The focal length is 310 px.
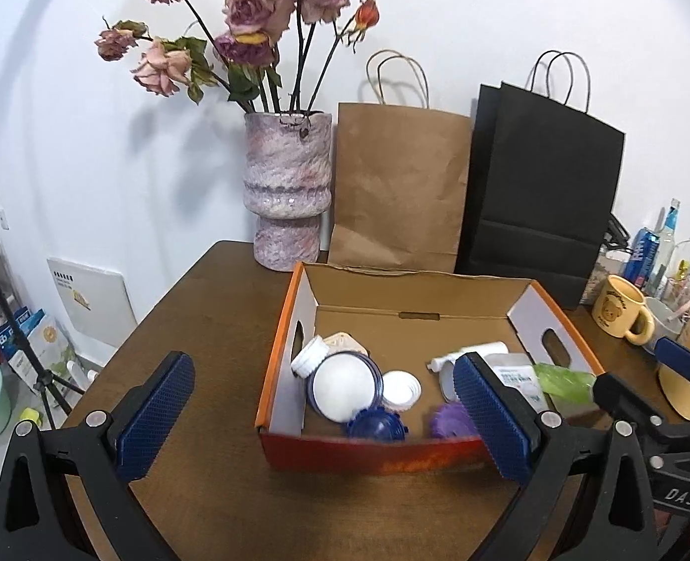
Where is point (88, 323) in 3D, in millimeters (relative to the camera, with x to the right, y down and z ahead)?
(-883, 168, 787)

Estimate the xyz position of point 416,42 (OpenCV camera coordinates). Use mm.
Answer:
(119, -366, 362)

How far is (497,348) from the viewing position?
12.43 inches

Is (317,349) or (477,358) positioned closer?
(477,358)

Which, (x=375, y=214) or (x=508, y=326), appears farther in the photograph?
(x=375, y=214)

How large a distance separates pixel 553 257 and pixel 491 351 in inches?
8.87

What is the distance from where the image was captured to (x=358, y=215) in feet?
1.538

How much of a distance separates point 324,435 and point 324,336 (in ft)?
0.432

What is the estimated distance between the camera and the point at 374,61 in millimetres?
385

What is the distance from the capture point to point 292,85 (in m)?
0.414

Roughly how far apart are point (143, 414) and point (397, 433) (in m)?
0.206

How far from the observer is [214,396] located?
264 millimetres

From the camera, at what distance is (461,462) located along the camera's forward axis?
0.209m

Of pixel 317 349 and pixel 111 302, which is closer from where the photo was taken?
pixel 317 349

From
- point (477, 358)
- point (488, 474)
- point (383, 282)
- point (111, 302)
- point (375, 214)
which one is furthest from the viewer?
point (111, 302)

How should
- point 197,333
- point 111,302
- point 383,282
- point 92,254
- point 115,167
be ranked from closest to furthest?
1. point 197,333
2. point 383,282
3. point 115,167
4. point 92,254
5. point 111,302

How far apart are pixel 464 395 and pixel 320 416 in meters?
0.191

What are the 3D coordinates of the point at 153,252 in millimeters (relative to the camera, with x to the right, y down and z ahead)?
(-443, -60, 611)

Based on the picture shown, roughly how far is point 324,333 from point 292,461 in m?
0.176

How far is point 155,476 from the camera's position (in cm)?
17.9

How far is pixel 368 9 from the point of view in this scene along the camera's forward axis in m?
0.192

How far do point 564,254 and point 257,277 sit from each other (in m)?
0.493

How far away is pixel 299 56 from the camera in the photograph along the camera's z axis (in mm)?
279
